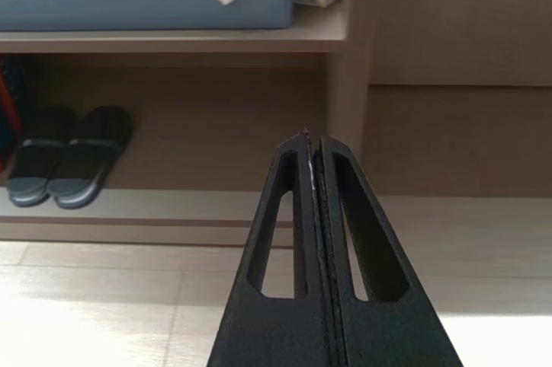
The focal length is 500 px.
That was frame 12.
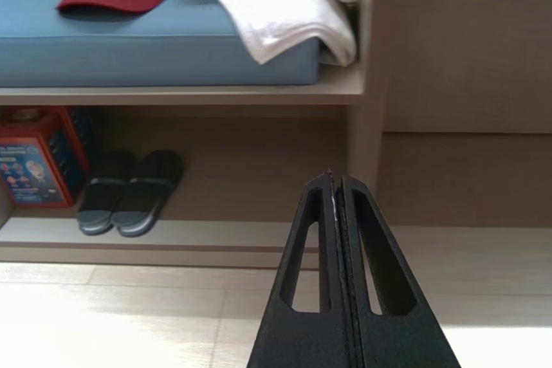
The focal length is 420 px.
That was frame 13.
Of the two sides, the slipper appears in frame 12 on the left.
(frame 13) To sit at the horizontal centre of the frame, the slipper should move right.
